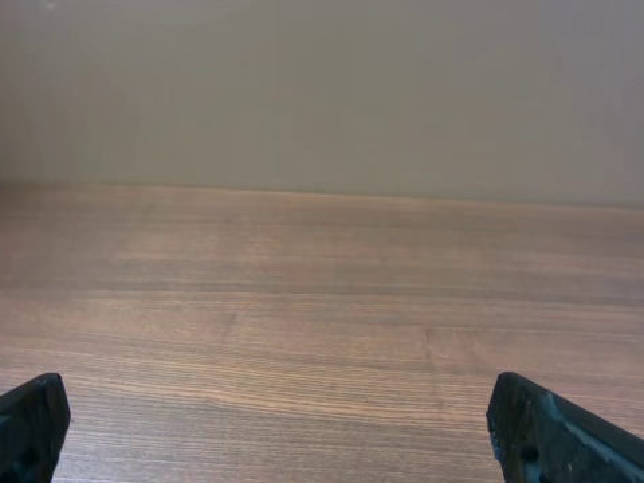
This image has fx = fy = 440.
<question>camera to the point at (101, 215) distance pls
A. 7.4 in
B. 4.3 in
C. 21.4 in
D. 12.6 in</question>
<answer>C</answer>
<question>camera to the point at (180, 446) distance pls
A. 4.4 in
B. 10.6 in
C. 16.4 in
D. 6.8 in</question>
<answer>B</answer>
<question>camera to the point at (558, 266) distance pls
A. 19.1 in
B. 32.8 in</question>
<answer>A</answer>
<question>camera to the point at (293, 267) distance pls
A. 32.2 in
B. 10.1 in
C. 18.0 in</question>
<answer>C</answer>
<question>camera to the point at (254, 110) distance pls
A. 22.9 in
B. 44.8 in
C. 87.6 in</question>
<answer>A</answer>
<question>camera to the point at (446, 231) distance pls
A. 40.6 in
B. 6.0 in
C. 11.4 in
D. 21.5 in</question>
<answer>D</answer>
